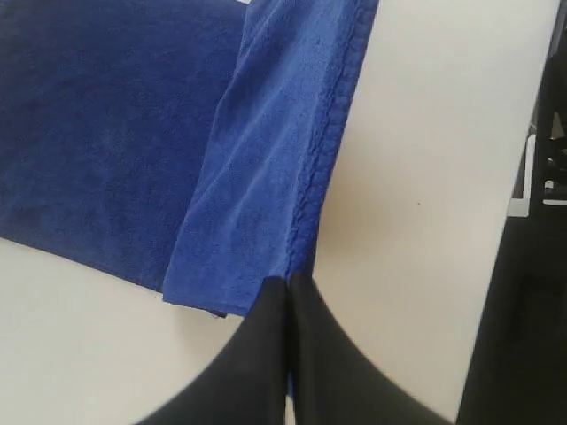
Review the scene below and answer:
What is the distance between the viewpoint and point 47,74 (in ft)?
1.333

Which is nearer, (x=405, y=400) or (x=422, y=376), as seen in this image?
(x=405, y=400)

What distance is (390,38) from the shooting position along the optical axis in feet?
1.489

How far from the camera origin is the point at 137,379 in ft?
1.197

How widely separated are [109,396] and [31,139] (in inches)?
9.10

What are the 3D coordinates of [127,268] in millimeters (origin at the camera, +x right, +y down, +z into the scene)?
(-133, 65, 376)

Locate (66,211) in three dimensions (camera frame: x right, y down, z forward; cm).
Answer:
(-18.6, 1.6, 38.0)

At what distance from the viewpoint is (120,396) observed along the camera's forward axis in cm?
36.1

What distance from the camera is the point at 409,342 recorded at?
38.0 cm

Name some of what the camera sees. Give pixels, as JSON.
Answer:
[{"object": "stitched hem", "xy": [332, 150]}]

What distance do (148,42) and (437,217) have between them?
321mm

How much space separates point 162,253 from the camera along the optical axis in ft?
1.235

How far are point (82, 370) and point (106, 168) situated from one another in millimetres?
171

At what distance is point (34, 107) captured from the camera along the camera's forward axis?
1.307 ft

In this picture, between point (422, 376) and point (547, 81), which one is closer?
point (422, 376)

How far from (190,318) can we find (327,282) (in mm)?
123

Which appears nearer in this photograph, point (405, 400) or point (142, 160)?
point (405, 400)

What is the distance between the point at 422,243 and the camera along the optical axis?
403 mm
